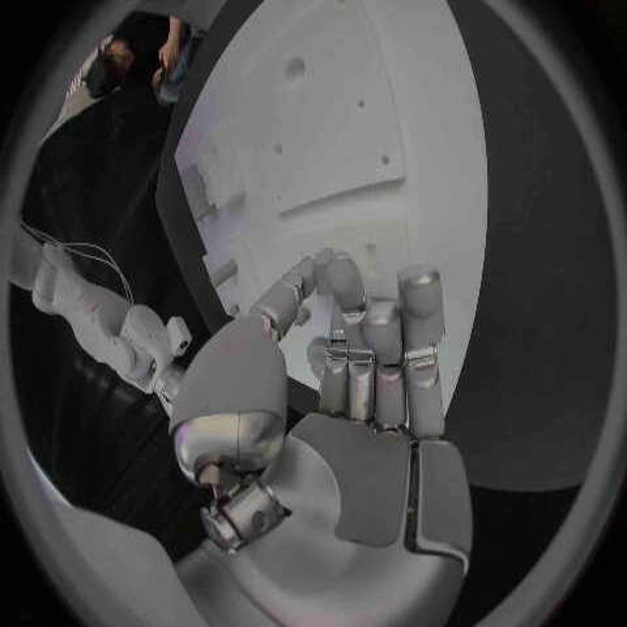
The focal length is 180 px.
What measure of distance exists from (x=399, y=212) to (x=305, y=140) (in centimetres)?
7.5

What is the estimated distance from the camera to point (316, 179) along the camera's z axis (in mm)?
111

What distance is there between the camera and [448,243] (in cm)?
9.0

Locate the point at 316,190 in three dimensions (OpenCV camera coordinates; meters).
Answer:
(0.001, -0.071, 0.115)

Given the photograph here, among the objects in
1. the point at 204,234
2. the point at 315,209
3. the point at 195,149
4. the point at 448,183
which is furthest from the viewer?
the point at 204,234

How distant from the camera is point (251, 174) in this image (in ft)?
0.474

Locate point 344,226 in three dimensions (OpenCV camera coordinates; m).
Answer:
(0.020, -0.049, 0.118)

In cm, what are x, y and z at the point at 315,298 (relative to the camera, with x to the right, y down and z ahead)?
(0.0, -1.3, 18.1)

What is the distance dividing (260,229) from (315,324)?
10.4 centimetres

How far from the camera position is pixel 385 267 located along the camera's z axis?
4.49 inches

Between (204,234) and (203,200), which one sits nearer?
(203,200)

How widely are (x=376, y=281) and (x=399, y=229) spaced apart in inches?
1.37

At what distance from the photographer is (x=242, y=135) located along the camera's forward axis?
0.123 m

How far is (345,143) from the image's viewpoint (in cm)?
8.9

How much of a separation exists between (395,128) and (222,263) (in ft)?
0.799

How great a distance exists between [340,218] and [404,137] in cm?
6.4

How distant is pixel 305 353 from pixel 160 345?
0.859ft

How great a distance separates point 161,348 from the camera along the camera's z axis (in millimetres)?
242

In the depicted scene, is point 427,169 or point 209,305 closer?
point 427,169

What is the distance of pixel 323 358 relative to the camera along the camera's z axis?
0.649ft

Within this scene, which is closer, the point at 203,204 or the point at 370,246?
the point at 370,246

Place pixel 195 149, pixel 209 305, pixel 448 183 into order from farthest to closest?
pixel 209 305
pixel 195 149
pixel 448 183

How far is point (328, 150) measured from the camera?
0.316 feet
